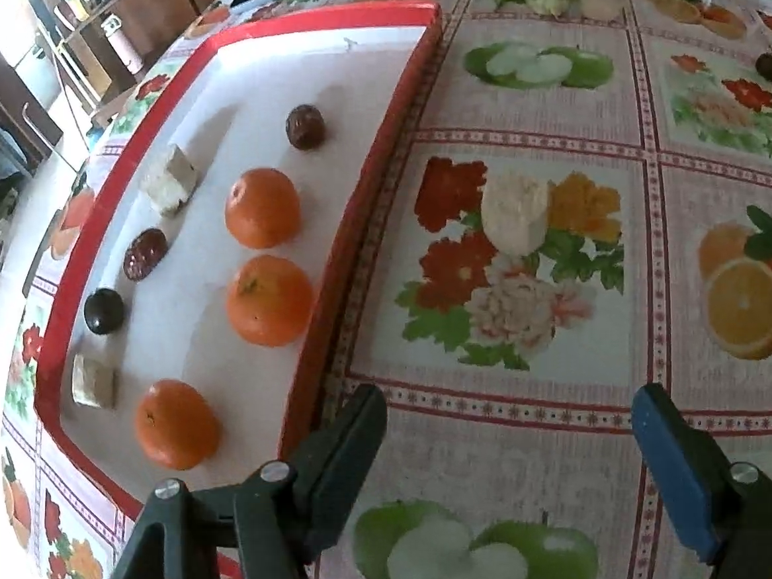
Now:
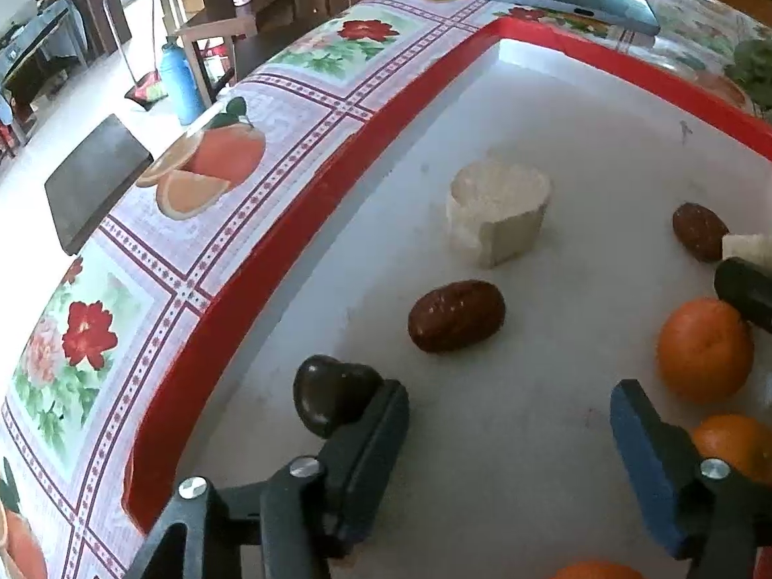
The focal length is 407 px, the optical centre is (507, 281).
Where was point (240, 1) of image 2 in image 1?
[135, 69]
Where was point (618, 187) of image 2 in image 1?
[263, 121]
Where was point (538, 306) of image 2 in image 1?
[190, 229]
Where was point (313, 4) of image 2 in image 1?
hidden
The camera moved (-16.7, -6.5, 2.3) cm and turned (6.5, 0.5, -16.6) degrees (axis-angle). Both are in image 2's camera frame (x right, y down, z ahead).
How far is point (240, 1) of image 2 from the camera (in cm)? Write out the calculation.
In image 1: (135, 69)
Lens distortion: too large to triangulate
Estimated depth ≈ 80.4 cm
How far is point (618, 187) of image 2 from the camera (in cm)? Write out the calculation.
In image 1: (263, 121)
Lens distortion: too large to triangulate
Estimated depth ≈ 18.2 cm
